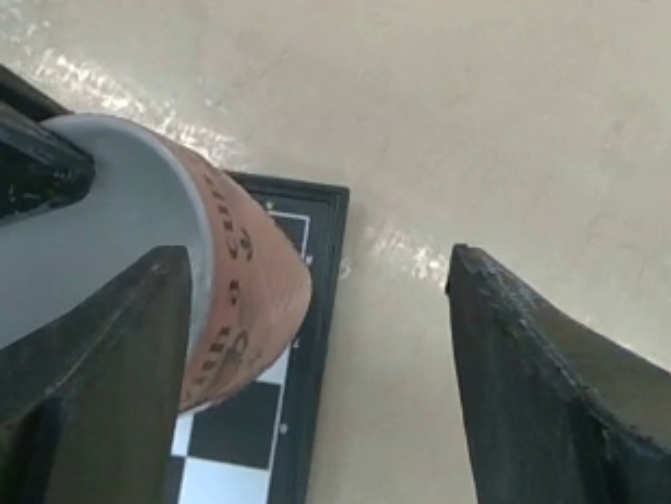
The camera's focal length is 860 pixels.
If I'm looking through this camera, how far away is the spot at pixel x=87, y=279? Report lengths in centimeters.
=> 20.7 centimeters.
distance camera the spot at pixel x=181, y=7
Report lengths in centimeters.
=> 40.3 centimeters.
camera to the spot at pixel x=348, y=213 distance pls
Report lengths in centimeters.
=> 39.0 centimeters.
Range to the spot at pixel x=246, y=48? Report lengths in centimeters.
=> 40.0 centimeters.
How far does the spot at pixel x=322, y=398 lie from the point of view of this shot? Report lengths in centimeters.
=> 38.4 centimeters.
